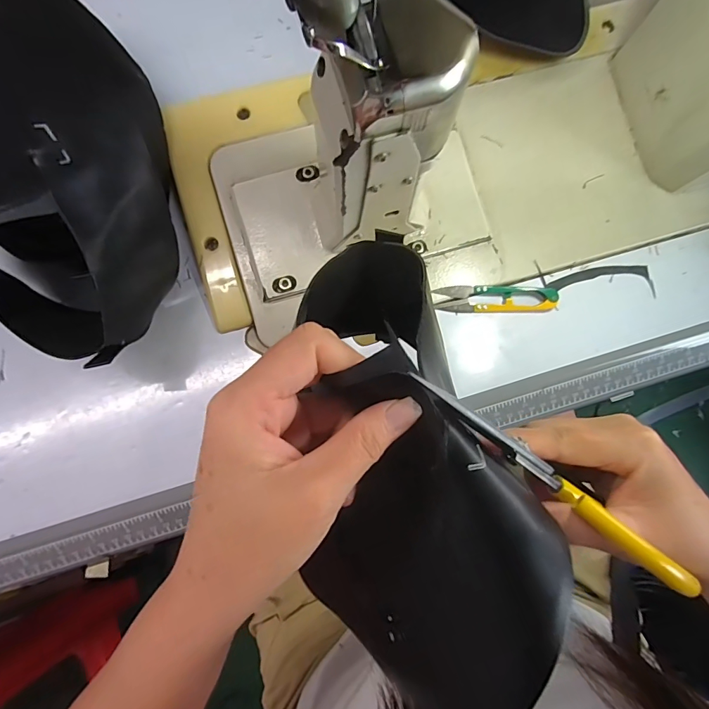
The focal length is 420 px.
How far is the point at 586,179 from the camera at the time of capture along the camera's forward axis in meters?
0.366

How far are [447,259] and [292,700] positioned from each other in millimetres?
425

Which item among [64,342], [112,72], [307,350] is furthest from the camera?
[112,72]

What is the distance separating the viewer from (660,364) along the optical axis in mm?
350

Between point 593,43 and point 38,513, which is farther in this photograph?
point 593,43

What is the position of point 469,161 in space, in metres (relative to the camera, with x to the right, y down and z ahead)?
(0.100, -0.167, 0.361)

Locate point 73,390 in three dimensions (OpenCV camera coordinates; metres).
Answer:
(-0.220, 0.028, 0.349)

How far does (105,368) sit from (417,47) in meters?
0.314

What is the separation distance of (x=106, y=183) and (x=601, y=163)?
0.394 metres

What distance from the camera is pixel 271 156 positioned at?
0.352m

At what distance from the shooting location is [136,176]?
30.4 centimetres

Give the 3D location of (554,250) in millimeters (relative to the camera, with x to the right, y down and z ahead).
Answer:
(175, -91, 358)

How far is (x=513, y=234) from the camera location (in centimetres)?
35.7

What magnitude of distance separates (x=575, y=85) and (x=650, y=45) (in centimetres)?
5.9

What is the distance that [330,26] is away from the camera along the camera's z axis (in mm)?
156

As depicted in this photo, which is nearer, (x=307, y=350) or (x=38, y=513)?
(x=307, y=350)

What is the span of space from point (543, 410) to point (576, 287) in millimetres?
114

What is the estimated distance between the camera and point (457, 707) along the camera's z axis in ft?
0.547

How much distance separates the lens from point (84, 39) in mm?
343

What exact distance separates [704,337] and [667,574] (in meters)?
0.260

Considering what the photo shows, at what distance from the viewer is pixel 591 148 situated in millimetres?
367

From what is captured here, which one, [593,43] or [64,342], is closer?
[64,342]

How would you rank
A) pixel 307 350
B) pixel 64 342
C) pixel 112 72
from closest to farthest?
pixel 307 350 → pixel 64 342 → pixel 112 72
